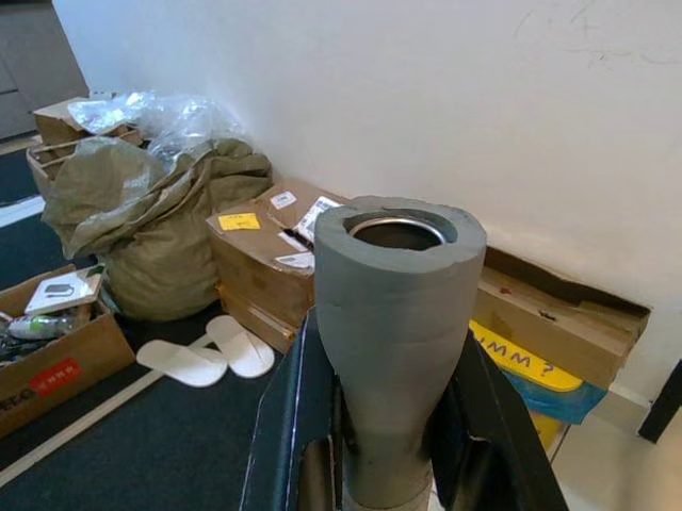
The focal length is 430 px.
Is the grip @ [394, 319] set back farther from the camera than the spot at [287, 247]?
No.
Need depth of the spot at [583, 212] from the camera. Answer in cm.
75 centimeters.
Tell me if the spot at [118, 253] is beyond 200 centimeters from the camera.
No.
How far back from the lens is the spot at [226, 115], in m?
1.27 meters.
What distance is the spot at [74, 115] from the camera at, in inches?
54 inches.
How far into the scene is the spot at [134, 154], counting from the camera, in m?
1.15 meters.
